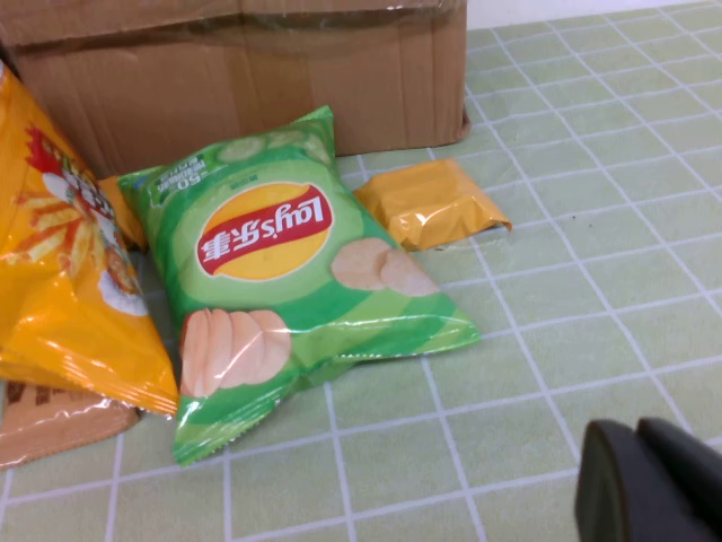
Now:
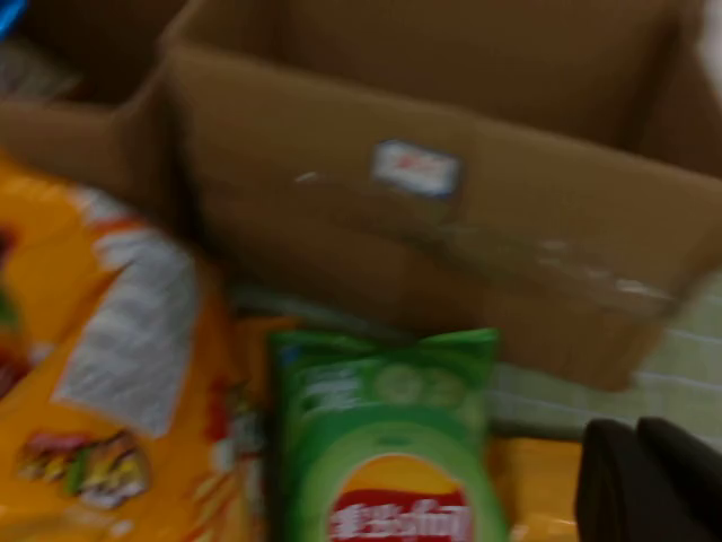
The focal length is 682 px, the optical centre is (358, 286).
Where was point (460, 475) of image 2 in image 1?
[310, 180]
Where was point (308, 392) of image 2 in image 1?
[159, 190]
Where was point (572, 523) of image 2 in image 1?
[440, 211]
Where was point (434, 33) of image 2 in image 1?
out of view
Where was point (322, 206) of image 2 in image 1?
[114, 28]
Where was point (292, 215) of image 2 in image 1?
[96, 56]
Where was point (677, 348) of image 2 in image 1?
[510, 97]
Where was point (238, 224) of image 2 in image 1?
[57, 98]
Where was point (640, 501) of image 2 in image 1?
on the gripper
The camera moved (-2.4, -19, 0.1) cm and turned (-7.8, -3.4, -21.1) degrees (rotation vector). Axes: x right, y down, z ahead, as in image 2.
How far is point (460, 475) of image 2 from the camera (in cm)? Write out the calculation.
Match in image 1: (310, 180)
Lens distortion: small
Without the rotation = (310, 180) rotated by (7.8, 3.4, 21.1) degrees = (409, 81)
Disparity in y = 81 - 475 = -394 px
Pixels from centre = 81 - 286 = -205 px
Depth = (focal length · move down - pixels from centre · move ahead) / disparity = (682 · (-19) - (-205) · 0.1) / (-394) = (-12958 - (-20.5)) / (-394) = -12937.5 / (-394) = 32.8 cm
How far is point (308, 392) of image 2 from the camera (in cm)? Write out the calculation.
Match in image 1: (159, 190)
Lens distortion: small
Without the rotation = (159, 190) rotated by (7.8, 3.4, 21.1) degrees = (261, 37)
Disparity in y = 37 - 392 = -355 px
Pixels from centre = 37 - 286 = -249 px
Depth = (focal length · move down - pixels from centre · move ahead) / disparity = (682 · (-19) - (-249) · 0.1) / (-355) = (-12958 - (-24.9)) / (-355) = -12933.1 / (-355) = 36.4 cm
